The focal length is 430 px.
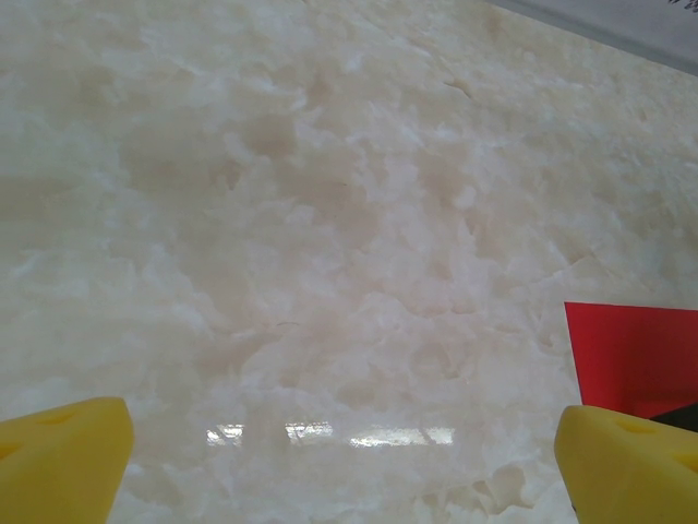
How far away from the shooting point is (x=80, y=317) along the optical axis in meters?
0.22

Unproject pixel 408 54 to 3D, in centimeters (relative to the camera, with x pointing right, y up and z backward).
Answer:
(5.6, 17.8, -36.0)

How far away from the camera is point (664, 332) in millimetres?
362

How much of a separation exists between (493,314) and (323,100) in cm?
20.0

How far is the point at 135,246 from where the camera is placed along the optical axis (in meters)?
0.24

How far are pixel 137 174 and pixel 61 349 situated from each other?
0.352 feet

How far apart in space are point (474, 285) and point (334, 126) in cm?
15.5

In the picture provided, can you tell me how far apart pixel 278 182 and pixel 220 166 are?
0.125 feet

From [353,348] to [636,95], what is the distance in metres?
0.43

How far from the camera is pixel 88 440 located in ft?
0.26

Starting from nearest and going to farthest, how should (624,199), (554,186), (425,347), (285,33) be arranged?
(425,347) < (285,33) < (554,186) < (624,199)

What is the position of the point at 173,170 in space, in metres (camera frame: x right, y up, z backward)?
(-0.104, 0.058, -0.264)

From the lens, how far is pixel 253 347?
24.9 cm

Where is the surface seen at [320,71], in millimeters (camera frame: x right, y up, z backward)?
(-17, 147, -324)

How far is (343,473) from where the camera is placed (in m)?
0.24

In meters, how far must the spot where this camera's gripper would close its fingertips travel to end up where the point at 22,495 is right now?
0.06

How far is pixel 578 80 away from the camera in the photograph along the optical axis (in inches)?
16.89

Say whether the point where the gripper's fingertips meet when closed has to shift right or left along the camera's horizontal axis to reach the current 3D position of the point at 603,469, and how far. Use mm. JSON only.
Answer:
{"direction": "right", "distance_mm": 48}

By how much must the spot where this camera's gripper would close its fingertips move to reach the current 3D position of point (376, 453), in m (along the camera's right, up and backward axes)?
(0.020, -0.077, -0.161)

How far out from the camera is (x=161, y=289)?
242mm

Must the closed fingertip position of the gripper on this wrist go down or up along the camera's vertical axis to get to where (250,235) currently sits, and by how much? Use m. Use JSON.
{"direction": "up", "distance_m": 0.053}

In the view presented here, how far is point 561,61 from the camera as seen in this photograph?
16.87 inches

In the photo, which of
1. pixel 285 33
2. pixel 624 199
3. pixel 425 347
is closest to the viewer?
pixel 425 347

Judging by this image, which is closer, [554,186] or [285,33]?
[285,33]

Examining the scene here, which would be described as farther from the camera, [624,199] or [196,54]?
[624,199]

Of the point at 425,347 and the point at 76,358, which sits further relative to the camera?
the point at 425,347

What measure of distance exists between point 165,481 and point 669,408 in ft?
1.22
